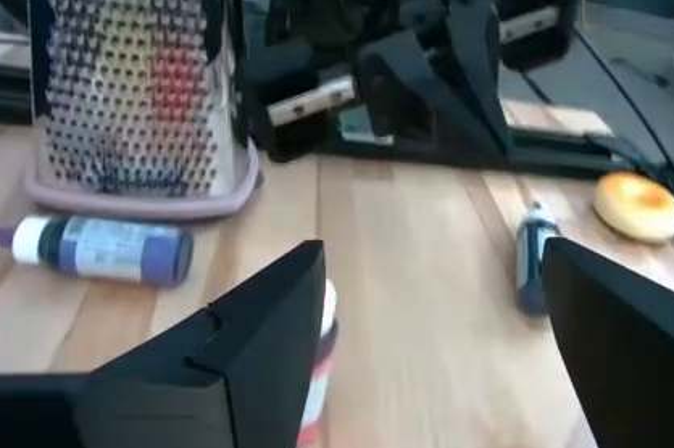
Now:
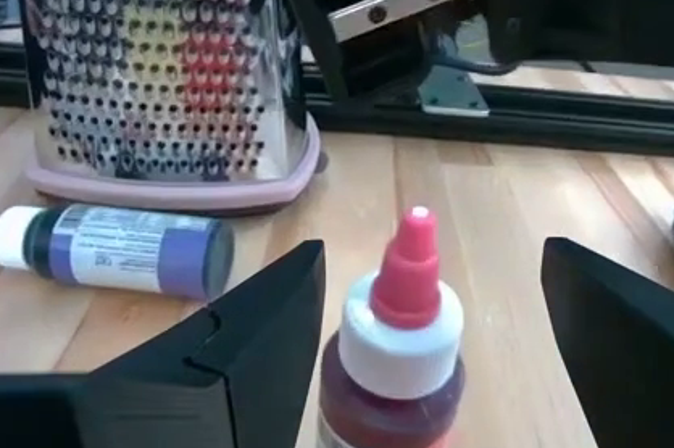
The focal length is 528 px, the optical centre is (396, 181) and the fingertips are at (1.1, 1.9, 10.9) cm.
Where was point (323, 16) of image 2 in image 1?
[263, 108]
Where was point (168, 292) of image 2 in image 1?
[146, 281]
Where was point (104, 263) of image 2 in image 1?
[100, 261]
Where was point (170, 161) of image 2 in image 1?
[143, 182]
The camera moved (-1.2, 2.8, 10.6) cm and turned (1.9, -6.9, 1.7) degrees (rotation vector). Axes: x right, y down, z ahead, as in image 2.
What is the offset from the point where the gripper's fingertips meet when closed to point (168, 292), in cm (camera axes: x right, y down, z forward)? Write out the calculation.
Same point in image 1: (146, 281)
Lens distortion: small
With the camera's turn undone = (146, 281) rotated by (-1.9, 6.9, -1.7) degrees = (222, 300)
Disparity in x = 222 − 168 = 54 px
Pixels from centre = 222 − 396 = -174 px
Depth = (focal length × move right − pixels from centre × move ahead) ÷ disparity = (528 × (-1.2) − (-174) × 10.6) ÷ 54 = (-633.6 − (-1844.4)) ÷ 54 = 1210.8 ÷ 54 = 22.4 cm
Right of the camera = (x − centre x) × depth ÷ focal length = (168 − 396) × 22.4 ÷ 528 = -9.7 cm
Down from the camera = (y − centre y) × depth ÷ focal length = (292 − 181) × 22.4 ÷ 528 = 4.7 cm
Offset = (right, down, depth) − fingertips = (-9.7, 4.7, 22.4) − (1.1, 1.9, 10.9) = (-10.8, 2.8, 11.5) cm
Between the fingers? no
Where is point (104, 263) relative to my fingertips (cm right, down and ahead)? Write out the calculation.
Same point in image 1: (100, 261)
Lens distortion: small
With the camera's turn undone = (100, 261) rotated by (-1.9, 6.9, -1.7) degrees = (180, 281)
Disparity in x = 180 − 104 = 76 px
Pixels from centre = 180 − 396 = -216 px
Depth = (focal length × move right − pixels from centre × move ahead) ÷ disparity = (528 × (-1.2) − (-216) × 10.6) ÷ 76 = (-633.6 − (-2289.6)) ÷ 76 = 1656 ÷ 76 = 21.8 cm
Right of the camera = (x − centre x) × depth ÷ focal length = (104 − 396) × 21.8 ÷ 528 = -12.1 cm
Down from the camera = (y − centre y) × depth ÷ focal length = (263 − 181) × 21.8 ÷ 528 = 3.4 cm
Offset = (right, down, depth) − fingertips = (-12.1, 3.4, 21.8) − (1.1, 1.9, 10.9) = (-13.2, 1.5, 10.9) cm
Between the fingers? no
